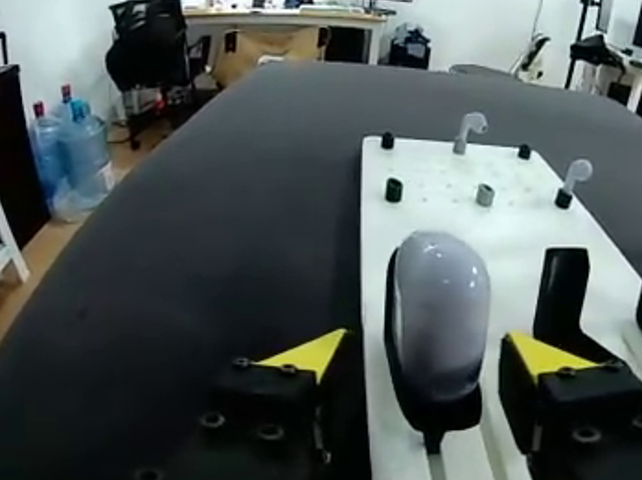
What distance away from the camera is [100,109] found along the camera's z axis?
2.124 metres

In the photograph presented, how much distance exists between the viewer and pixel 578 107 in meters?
0.480

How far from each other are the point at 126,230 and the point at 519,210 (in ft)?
0.834

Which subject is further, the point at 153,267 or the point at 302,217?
the point at 302,217

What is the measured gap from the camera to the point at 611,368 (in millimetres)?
68

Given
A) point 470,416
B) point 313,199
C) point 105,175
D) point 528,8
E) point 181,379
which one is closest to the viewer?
point 470,416

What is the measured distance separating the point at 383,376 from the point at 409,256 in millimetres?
59

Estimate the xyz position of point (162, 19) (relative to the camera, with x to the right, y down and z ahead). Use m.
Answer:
(-0.837, -0.992, 1.548)

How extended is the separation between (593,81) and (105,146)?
9.906 ft

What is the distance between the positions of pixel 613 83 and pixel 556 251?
9.121ft

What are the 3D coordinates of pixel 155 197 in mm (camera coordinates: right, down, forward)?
(-118, -25, 255)

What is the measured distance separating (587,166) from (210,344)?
250 mm

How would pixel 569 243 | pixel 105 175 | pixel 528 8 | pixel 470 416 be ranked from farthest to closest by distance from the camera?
pixel 528 8, pixel 105 175, pixel 569 243, pixel 470 416

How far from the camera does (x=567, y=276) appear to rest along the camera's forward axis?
128 mm

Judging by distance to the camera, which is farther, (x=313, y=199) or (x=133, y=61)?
(x=133, y=61)

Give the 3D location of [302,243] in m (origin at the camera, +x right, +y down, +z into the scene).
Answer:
(-0.010, 0.002, 0.215)

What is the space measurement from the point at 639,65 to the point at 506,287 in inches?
100.73

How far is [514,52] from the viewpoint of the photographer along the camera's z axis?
92.56 inches

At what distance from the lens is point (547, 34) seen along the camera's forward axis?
222.3cm

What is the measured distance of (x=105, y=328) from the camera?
163 mm

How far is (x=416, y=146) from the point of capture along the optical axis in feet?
1.007

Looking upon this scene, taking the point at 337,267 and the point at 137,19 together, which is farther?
the point at 137,19

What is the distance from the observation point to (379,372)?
0.459ft
